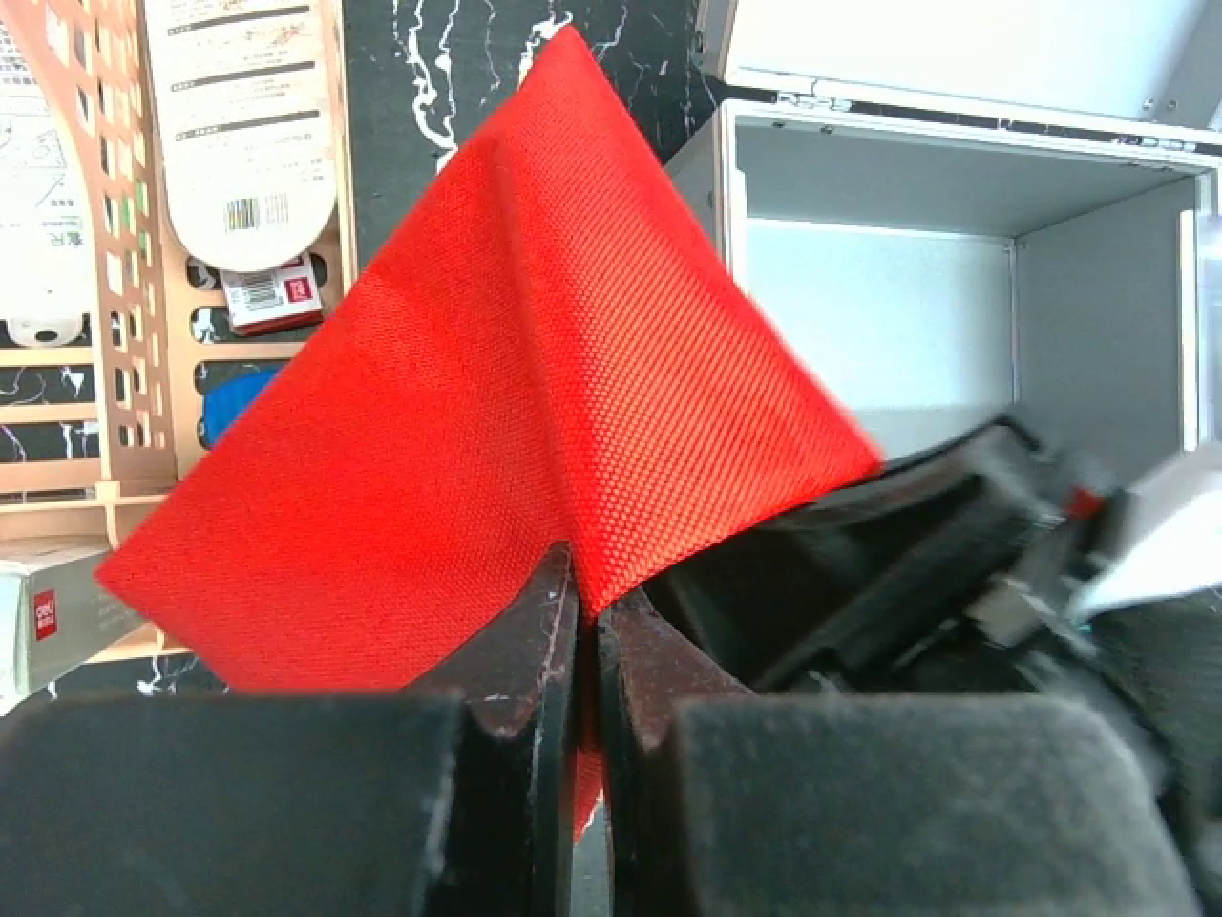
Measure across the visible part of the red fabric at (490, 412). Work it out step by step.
Physical size ≈ 15.0 cm
Endpoints: (178, 635), (713, 254)
Size in the image = √((713 − 178)² + (635 − 254)²) = 657 px
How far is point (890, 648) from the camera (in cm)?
14.3
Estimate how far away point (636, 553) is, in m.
0.127
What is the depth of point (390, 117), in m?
0.353
